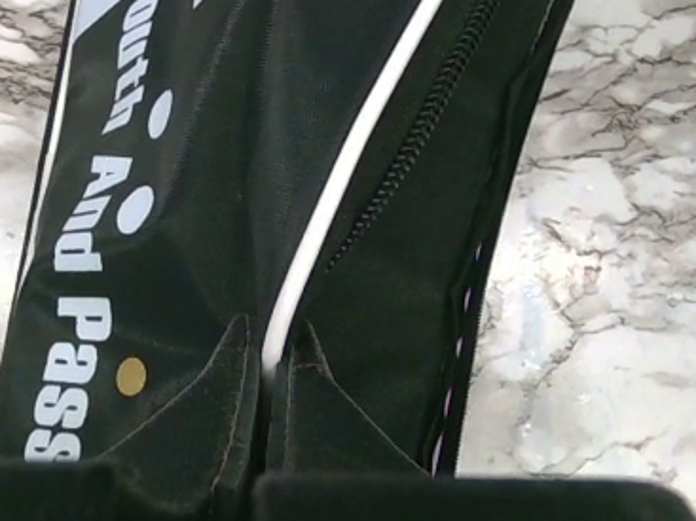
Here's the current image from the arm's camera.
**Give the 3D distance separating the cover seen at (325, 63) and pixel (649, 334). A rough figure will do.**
The distance is about 222 mm.

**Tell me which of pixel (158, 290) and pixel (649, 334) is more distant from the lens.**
Pixel (649, 334) is further.

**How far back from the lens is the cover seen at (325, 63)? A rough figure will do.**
140 mm, roughly.

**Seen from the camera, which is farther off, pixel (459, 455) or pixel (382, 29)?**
Pixel (459, 455) is the farther one.

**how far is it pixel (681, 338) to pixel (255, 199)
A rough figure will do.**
Just about 230 mm.

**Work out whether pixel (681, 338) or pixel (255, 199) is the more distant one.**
Pixel (681, 338) is deeper.

